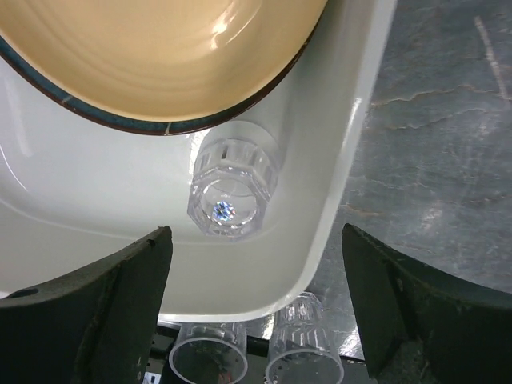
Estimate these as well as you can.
In the left-right direction, how far is the yellow plate at pixel (154, 60) from the fingers? Round it.
Left 6 cm.
